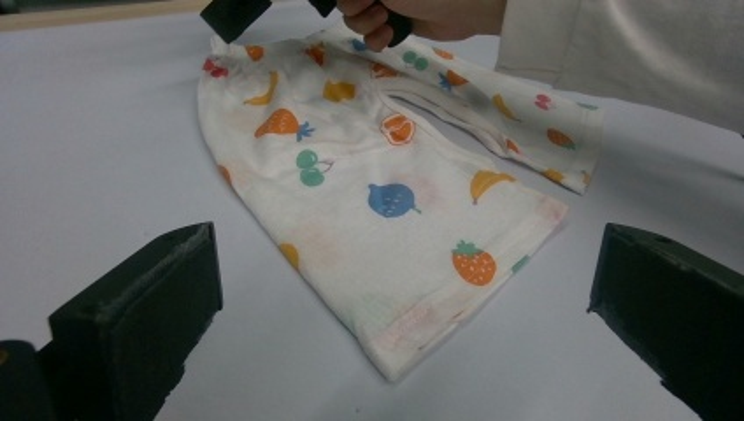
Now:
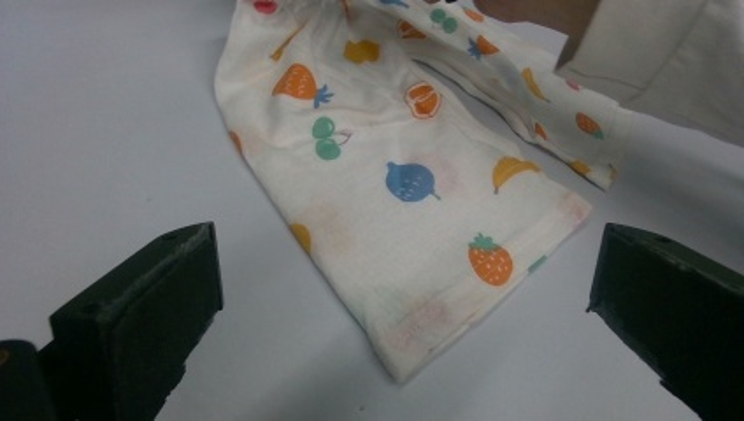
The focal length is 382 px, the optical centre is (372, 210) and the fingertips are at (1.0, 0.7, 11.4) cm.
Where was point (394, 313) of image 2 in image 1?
[383, 317]
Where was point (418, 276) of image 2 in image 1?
[404, 282]
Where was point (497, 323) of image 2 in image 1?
[486, 321]
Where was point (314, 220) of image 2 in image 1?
[302, 239]
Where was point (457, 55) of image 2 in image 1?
[429, 88]
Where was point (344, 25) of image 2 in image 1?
[321, 71]
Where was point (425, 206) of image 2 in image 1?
[407, 219]
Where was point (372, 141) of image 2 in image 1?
[353, 167]
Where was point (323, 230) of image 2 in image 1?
[311, 247]
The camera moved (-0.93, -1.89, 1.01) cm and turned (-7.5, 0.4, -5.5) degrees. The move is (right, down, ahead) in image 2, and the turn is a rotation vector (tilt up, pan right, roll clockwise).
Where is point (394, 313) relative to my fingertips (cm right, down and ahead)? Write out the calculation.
In image 1: (383, 317)
Lens distortion: small
Without the rotation = (383, 317) rotated by (7.5, -0.4, 5.5) degrees = (372, 265)
Shift in y = 265 − 313 = -48 px
Pixels from centre = 265 − 210 = 55 px
Depth = (focal length × move down − pixels from centre × move ahead) ÷ shift = (382 × (-1.89) − 55 × 1.01) ÷ (-48) = (-721.98 − 55.55) ÷ (-48) = -777.53 ÷ (-48) = 16.2 cm
Right of the camera = (x − centre x) × depth ÷ focal length = (394 − 372) × 16.2 ÷ 382 = 0.9 cm
Down from the camera = (y − centre y) × depth ÷ focal length = (313 − 210) × 16.2 ÷ 382 = 4.4 cm
Offset = (right, down, depth) − fingertips = (0.9, 4.4, 16.2) − (1.0, 0.7, 11.4) = (-0.1, 3.7, 4.8) cm
Between the fingers? no
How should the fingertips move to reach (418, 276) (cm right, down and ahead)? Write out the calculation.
In image 1: (404, 282)
Lens distortion: small
Without the rotation = (404, 282) rotated by (7.5, -0.4, 5.5) degrees = (396, 234)
Shift in y = 234 − 276 = -42 px
Pixels from centre = 234 − 210 = 24 px
Depth = (focal length × move down − pixels from centre × move ahead) ÷ shift = (382 × (-1.89) − 24 × 1.01) ÷ (-42) = (-721.98 − 24.24) ÷ (-42) = -746.22 ÷ (-42) = 17.8 cm
Right of the camera = (x − centre x) × depth ÷ focal length = (418 − 372) × 17.8 ÷ 382 = 2.1 cm
Down from the camera = (y − centre y) × depth ÷ focal length = (276 − 210) × 17.8 ÷ 382 = 3.1 cm
Offset = (right, down, depth) − fingertips = (2.1, 3.1, 17.8) − (1.0, 0.7, 11.4) = (1.1, 2.4, 6.4) cm
Between the fingers? no
